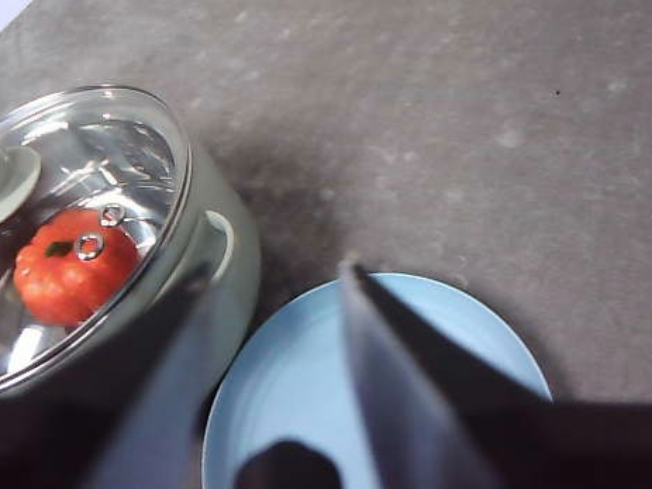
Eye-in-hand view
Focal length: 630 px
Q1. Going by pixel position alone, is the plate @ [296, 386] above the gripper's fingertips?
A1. no

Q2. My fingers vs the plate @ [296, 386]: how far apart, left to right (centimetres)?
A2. right: 1.2

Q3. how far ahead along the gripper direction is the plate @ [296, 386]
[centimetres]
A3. 21.4

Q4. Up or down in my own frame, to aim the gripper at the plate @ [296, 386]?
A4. down

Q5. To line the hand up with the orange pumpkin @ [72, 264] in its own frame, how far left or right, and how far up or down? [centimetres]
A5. left: 13.3; down: 14.3

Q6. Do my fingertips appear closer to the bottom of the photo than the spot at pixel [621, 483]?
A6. no

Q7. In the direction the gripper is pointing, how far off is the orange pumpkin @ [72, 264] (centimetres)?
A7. 24.3

